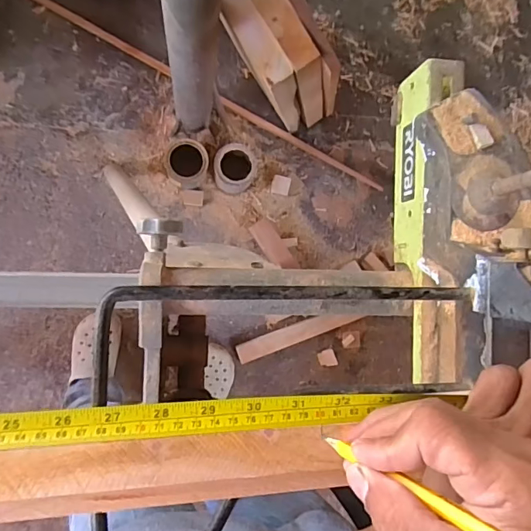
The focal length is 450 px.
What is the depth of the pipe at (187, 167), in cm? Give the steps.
Opposite edges: (187, 138), (187, 189)
Actual size ≈ 12.3 cm
Size in the image = 189 - 138 = 51 px
Distance from the camera = focal length · actual size / size in the image = 450 · 12.3 / 51 = 108.5 cm
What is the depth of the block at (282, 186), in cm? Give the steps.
Opposite edges: (282, 175), (278, 195)
Actual size ≈ 5.2 cm
Size in the image = √((282 - 278)² + (195 - 175)²) = 20 px
Distance from the camera = focal length · actual size / size in the image = 450 · 5.2 / 20 = 117.0 cm
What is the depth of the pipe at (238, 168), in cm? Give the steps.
Opposite edges: (235, 143), (235, 194)
Actual size ≈ 12.9 cm
Size in the image = 194 - 143 = 51 px
Distance from the camera = focal length · actual size / size in the image = 450 · 12.9 / 51 = 113.8 cm
